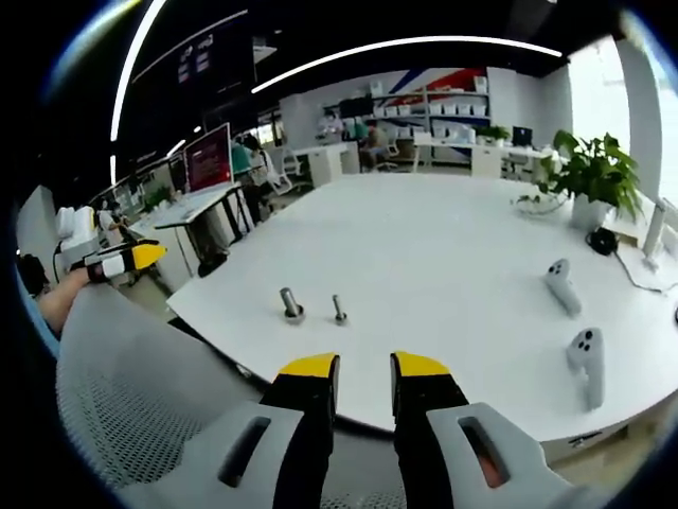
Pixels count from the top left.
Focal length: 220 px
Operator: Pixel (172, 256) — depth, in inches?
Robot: 58.5
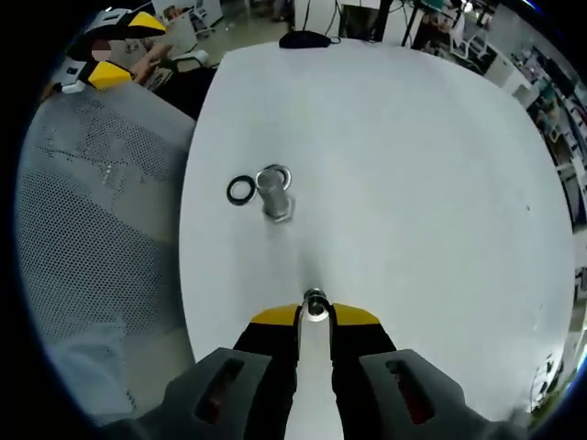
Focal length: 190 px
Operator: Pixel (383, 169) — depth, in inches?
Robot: 8.3
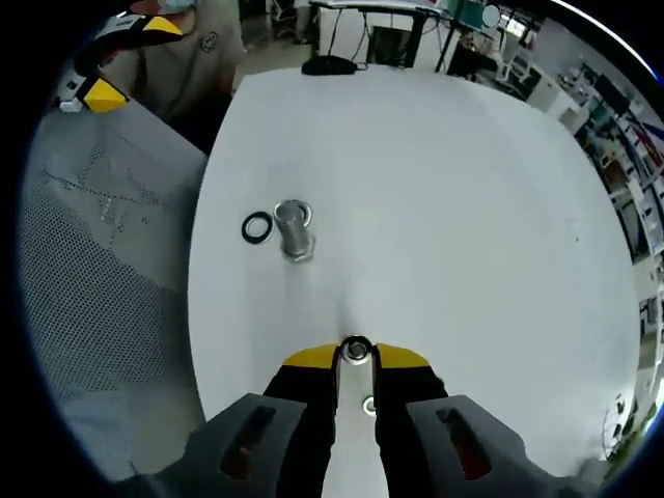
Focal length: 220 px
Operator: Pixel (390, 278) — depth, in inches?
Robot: 7.8
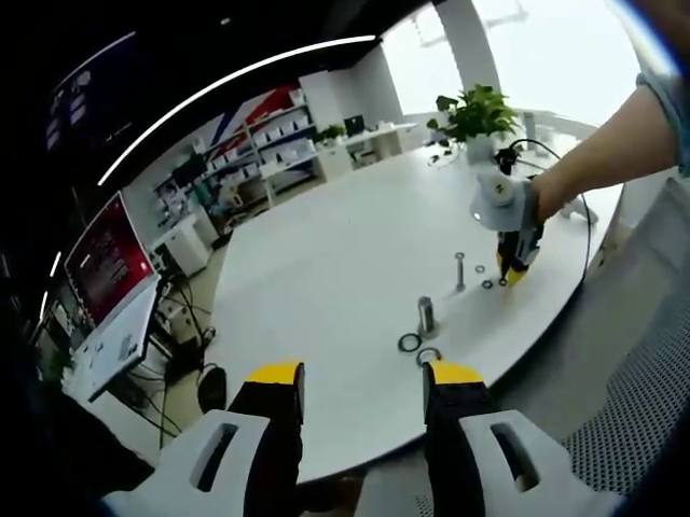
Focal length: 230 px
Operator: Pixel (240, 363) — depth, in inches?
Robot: 14.9
